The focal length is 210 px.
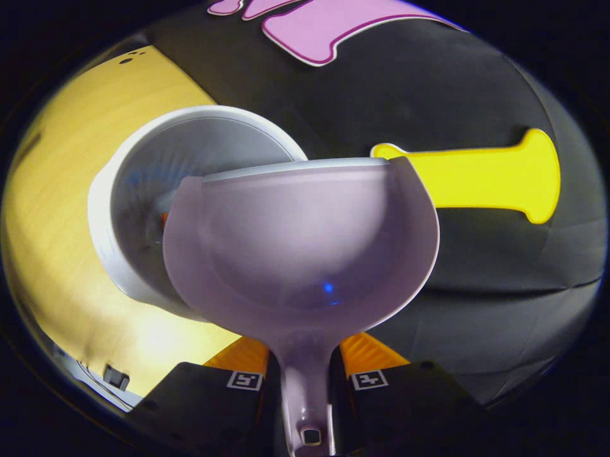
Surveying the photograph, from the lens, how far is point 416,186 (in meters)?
0.151

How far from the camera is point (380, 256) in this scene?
159mm

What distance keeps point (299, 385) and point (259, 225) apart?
137 millimetres

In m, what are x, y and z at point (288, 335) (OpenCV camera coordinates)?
(-0.010, 0.075, 0.109)

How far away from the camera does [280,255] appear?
0.166 metres

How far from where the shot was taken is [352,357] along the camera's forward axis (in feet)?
0.273

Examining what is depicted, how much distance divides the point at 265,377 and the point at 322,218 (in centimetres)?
13.6

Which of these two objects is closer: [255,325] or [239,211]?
[255,325]

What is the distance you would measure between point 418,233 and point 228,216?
6.28 inches

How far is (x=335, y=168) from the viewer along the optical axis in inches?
6.49

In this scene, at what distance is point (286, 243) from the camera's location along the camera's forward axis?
0.548 feet

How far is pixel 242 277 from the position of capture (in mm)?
159

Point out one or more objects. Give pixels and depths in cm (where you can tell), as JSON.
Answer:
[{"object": "dustpan", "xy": [303, 247], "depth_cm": 16.7}, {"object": "bin", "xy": [126, 190]}]

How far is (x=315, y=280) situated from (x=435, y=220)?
0.358ft

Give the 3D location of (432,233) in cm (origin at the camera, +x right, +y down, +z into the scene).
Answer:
(9.4, 0.3, 13.0)

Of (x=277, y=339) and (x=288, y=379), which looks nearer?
(x=288, y=379)

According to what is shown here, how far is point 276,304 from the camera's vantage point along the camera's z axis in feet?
0.493

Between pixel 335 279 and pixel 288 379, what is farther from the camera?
pixel 335 279
